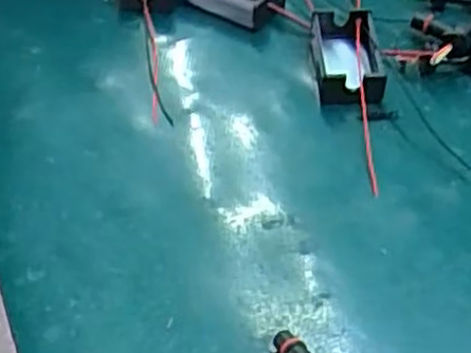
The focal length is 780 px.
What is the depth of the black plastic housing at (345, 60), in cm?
38.0
